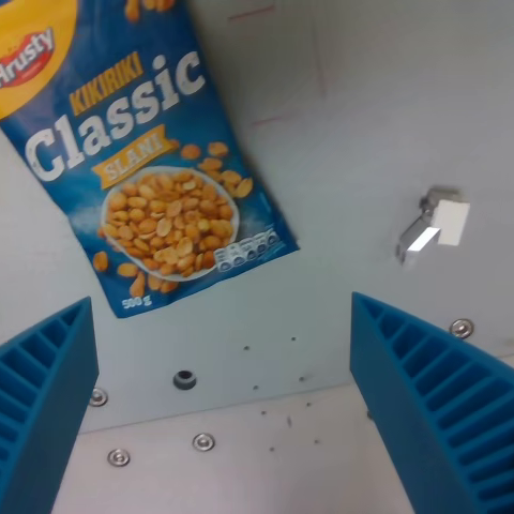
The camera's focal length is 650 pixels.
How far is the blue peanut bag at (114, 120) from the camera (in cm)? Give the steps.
Physical span: about 12.3 cm
Endpoints: (26, 162), (210, 77)
Span in pixels = sqrt((210 - 26)^2 + (162 - 77)^2) = 203 px
Distance from the camera = focal length * physical span / span in pixels = 650 * 12.3 / 203 = 39.4 cm
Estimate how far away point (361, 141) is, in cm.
42.4
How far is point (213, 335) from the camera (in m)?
0.48
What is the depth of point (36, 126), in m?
0.39
